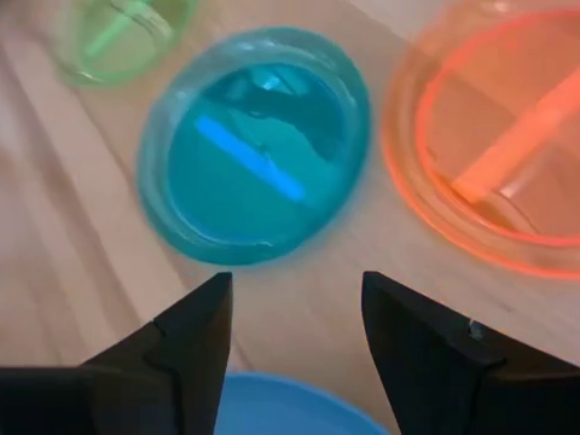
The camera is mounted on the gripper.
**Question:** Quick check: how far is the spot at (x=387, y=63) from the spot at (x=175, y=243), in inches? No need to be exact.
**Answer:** Straight line: 7 inches.

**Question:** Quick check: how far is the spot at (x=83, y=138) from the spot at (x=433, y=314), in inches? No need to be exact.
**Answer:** Straight line: 12 inches.

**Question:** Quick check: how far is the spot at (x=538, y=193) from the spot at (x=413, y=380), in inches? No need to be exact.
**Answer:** Straight line: 6 inches.

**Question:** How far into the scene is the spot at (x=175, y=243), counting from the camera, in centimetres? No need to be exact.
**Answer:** About 24 centimetres from the camera.

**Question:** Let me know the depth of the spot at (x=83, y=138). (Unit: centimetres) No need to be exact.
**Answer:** 31 centimetres.

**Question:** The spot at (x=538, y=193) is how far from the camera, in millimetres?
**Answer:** Around 188 millimetres.

